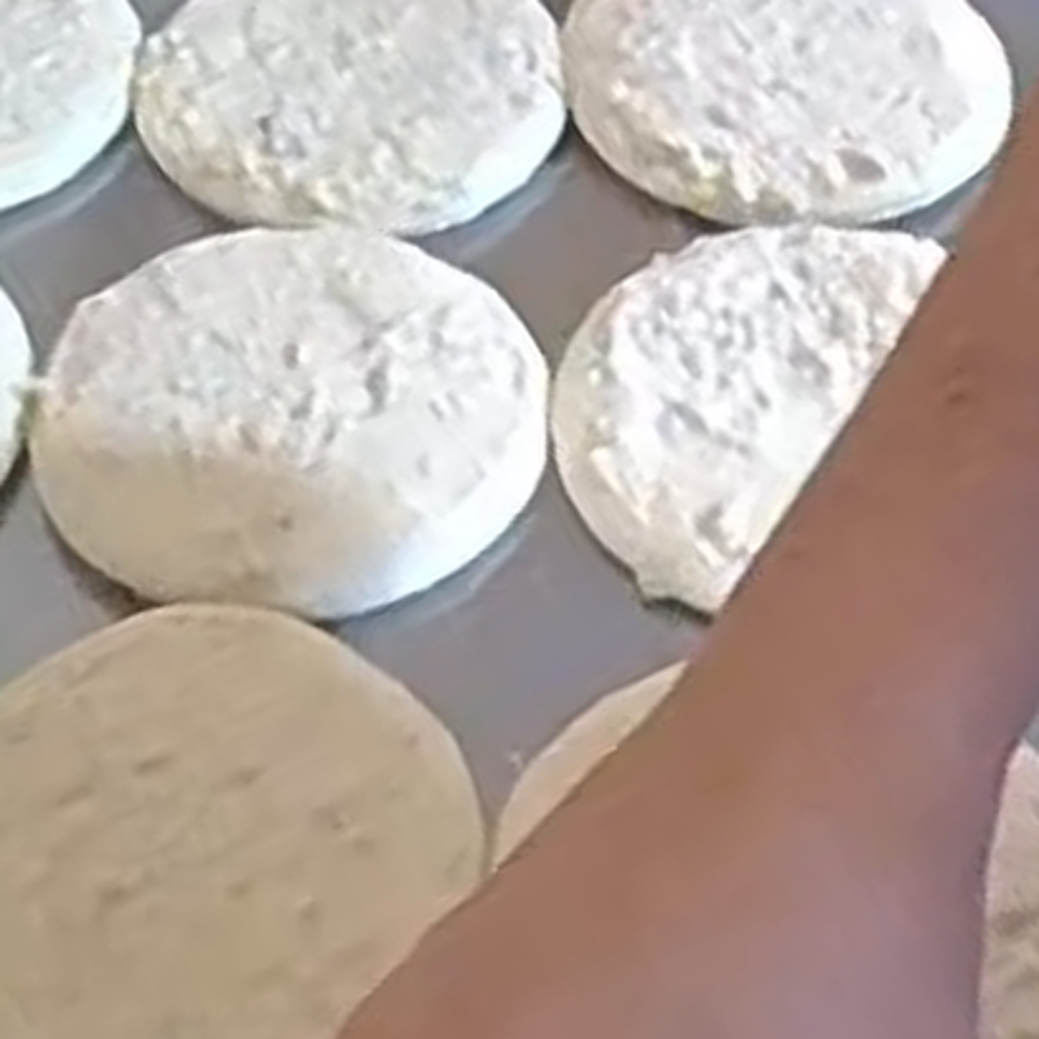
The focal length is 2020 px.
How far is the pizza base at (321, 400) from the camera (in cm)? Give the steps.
Endpoints: (28, 430), (548, 430)
Physical span ≈ 15.3 cm
Span in the image = 548 - 28 = 520 px
Distance = focal length × physical span / span in the image = 2020 × 15.3 / 520 = 59.4 cm
